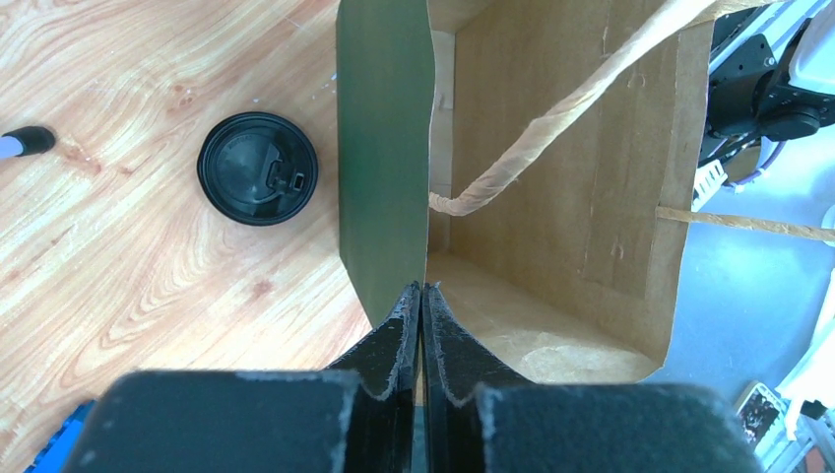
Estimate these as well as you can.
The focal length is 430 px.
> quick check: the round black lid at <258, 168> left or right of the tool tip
left
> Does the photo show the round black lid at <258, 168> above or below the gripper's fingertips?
above
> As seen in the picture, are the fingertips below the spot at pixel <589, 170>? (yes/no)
yes
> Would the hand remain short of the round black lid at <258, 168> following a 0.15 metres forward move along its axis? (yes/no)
yes
